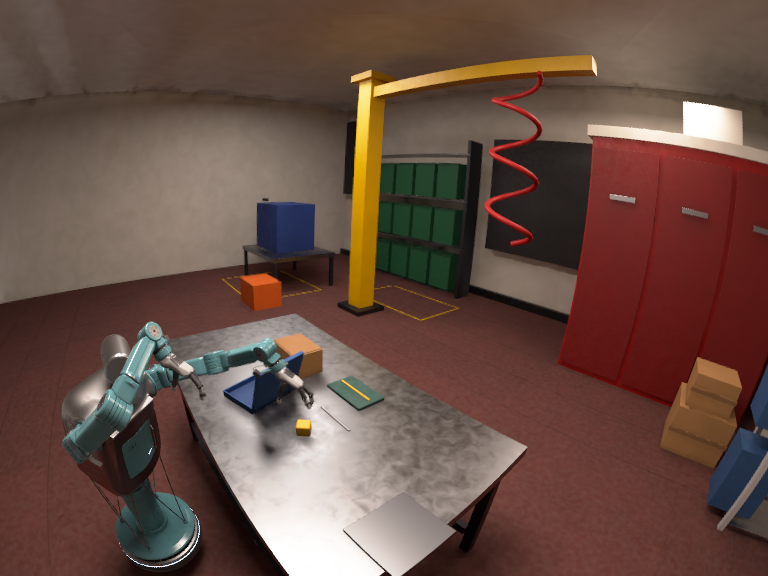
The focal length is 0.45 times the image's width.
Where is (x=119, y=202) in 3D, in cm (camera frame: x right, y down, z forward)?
(-511.1, -165.2, 524.5)

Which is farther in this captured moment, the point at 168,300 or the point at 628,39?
the point at 168,300

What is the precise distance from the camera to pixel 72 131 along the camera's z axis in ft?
13.644

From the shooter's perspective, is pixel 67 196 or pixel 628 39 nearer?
pixel 628 39

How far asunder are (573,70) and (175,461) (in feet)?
14.498

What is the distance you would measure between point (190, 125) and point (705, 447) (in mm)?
8998

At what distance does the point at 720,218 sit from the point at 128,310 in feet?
24.352

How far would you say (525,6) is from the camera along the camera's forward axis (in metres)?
2.408

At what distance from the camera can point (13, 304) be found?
3832 millimetres

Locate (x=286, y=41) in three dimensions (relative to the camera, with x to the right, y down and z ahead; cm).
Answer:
(-129.6, -327.6, 370.4)

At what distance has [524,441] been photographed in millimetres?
2422

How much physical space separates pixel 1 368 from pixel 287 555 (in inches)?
173.56

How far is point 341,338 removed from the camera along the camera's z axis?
4149mm

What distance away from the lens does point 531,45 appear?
326.8 centimetres

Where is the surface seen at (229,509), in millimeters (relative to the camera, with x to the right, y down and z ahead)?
(-918, 1317, 1641)

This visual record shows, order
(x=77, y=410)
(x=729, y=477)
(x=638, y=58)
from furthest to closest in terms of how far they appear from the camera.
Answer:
1. (x=638, y=58)
2. (x=729, y=477)
3. (x=77, y=410)

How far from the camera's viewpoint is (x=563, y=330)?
4.728m

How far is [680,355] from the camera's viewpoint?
254.9 centimetres

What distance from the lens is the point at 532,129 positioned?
4.980m

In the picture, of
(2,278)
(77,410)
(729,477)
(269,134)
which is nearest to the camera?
(77,410)

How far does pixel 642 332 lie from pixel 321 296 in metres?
4.612

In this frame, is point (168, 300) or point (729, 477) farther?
point (168, 300)

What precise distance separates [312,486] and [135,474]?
71.6 cm
